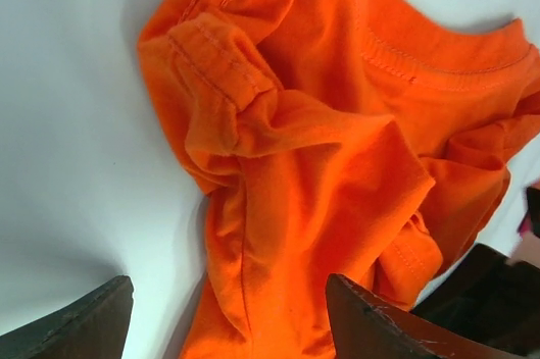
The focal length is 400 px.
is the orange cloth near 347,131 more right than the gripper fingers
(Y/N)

Y.

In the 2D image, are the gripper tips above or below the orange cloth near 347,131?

Below.

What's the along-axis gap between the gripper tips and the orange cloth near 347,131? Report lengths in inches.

0.6in.

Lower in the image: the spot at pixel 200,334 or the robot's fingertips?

The spot at pixel 200,334.

